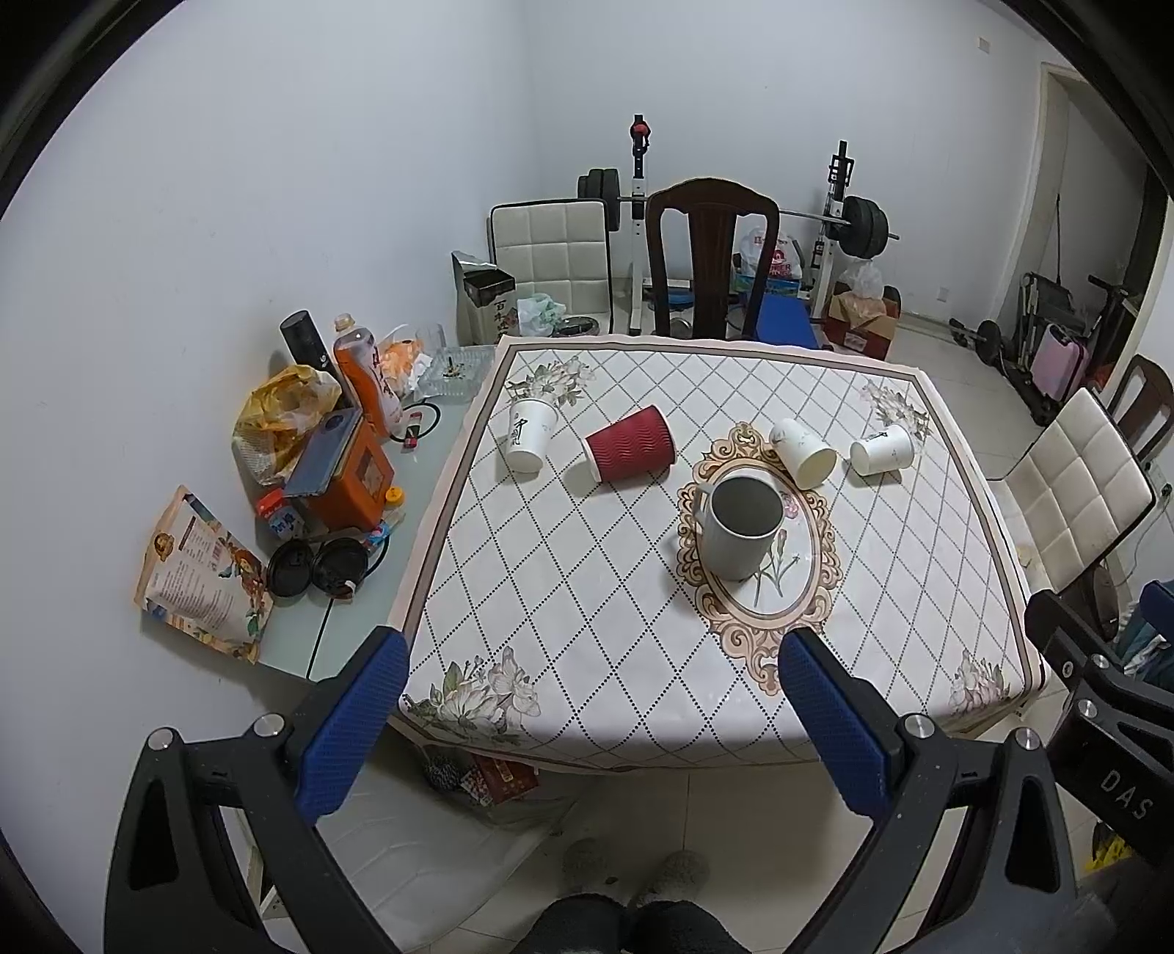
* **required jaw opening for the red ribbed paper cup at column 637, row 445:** 7.2cm
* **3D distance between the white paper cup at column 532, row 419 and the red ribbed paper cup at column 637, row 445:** 15.5cm
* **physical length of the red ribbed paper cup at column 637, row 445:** 11.0cm
